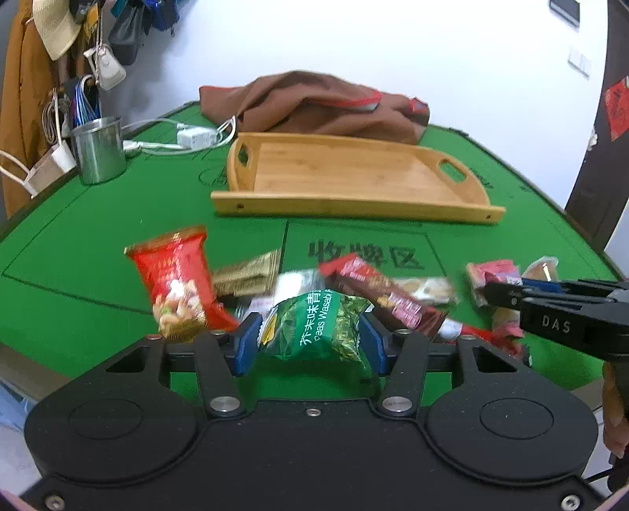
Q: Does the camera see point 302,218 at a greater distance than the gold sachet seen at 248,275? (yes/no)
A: yes
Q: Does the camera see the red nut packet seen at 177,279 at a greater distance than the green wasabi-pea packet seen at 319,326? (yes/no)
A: yes
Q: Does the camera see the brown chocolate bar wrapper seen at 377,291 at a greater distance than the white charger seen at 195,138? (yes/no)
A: no
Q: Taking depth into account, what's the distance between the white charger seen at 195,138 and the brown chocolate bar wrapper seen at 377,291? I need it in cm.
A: It comes to 43.5cm.
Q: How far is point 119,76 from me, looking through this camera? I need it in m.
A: Somewhere near 0.555m.
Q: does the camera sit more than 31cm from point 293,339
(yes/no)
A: no
